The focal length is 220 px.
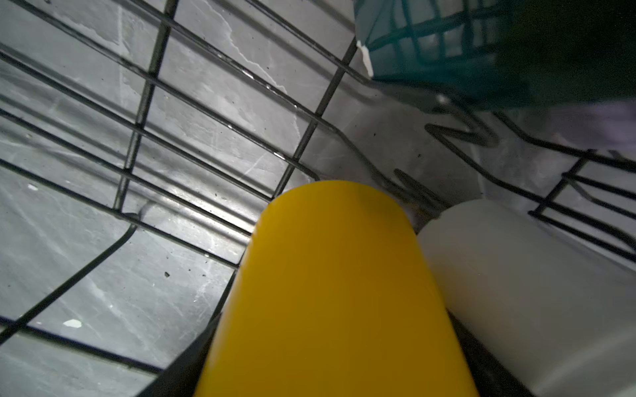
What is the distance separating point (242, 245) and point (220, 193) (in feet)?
0.136

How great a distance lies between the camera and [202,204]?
0.152 m

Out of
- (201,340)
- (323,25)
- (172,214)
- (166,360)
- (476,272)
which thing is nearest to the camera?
(201,340)

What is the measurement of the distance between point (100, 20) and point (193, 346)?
0.158 m

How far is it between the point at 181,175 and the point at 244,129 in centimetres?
5.2

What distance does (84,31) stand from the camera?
0.383 feet

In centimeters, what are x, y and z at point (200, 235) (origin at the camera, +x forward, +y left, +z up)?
(16.1, 9.6, -3.0)

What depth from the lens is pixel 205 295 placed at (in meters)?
0.179

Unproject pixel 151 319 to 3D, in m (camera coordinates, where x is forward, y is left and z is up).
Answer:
(0.183, 0.149, -0.099)

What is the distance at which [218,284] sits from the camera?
176 mm

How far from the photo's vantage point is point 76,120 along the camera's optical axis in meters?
0.130

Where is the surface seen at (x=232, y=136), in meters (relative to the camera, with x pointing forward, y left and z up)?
(0.138, 0.062, 0.032)

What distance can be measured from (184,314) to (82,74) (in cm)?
16.7

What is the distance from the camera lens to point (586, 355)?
6.3 cm

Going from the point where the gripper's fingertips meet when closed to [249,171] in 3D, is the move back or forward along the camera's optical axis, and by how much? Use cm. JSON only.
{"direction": "forward", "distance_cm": 5.2}

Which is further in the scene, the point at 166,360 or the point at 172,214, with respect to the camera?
the point at 166,360

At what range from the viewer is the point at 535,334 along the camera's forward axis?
7.0 cm

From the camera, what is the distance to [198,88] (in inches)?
5.07

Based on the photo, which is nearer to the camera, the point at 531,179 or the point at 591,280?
the point at 591,280

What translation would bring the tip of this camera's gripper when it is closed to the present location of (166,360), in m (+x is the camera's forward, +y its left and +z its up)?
(0.104, 0.148, -0.091)

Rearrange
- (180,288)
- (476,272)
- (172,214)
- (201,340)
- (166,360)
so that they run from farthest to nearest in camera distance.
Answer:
(166,360) > (180,288) > (172,214) > (476,272) > (201,340)

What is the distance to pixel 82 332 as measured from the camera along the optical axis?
183mm

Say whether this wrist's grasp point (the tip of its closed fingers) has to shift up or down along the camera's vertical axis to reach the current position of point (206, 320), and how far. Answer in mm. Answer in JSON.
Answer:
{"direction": "down", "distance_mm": 51}

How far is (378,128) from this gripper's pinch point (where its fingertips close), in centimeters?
10.4

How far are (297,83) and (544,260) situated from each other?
140 mm

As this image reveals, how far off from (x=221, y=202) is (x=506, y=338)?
0.526 ft

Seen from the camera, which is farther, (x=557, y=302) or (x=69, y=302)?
(x=69, y=302)
